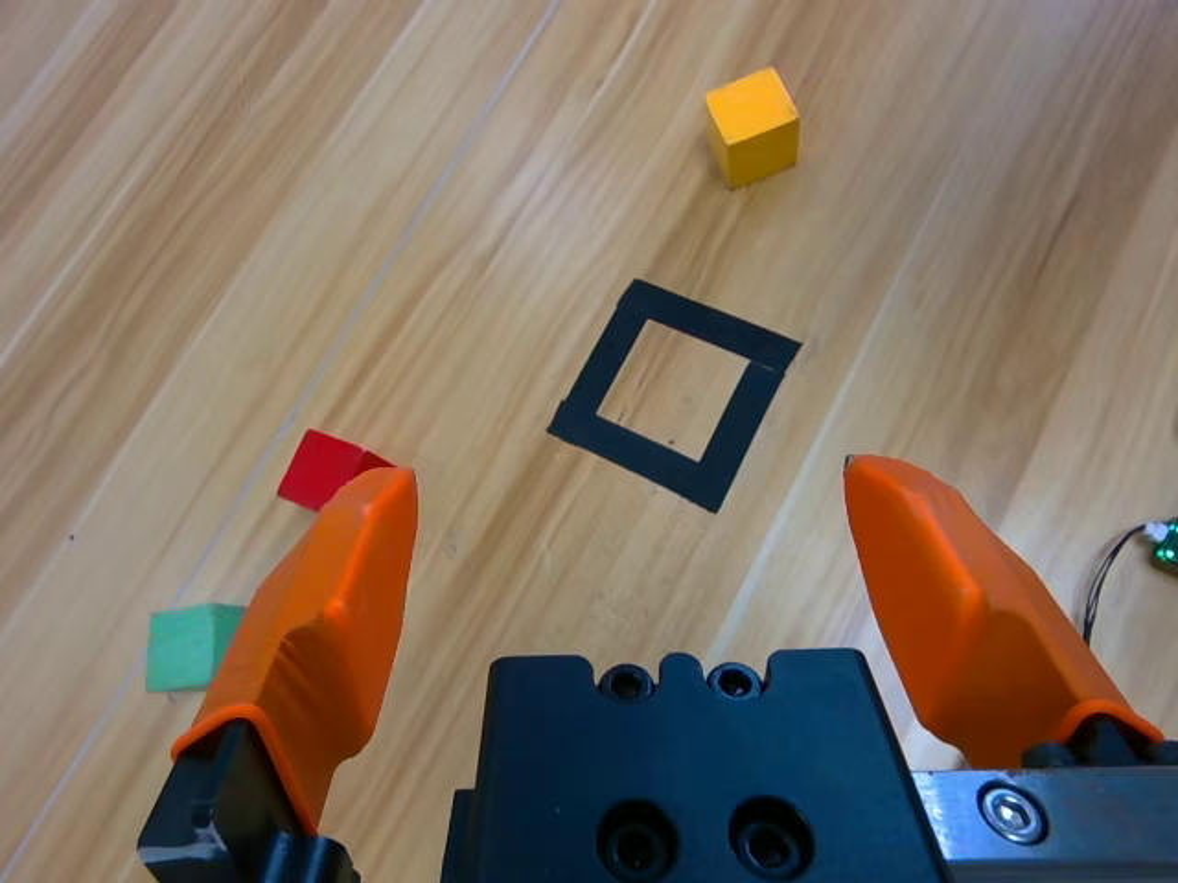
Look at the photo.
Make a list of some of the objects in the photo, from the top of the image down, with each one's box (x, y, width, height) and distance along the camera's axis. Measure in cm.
- yellow cube: [707, 68, 94, 120]; 37.9 cm
- black tape square: [549, 280, 252, 231]; 36.9 cm
- red cube: [276, 430, 116, 81]; 38.3 cm
- small green circuit board: [1152, 519, 26, 57]; 30.3 cm
- green cube: [145, 603, 102, 89]; 36.7 cm

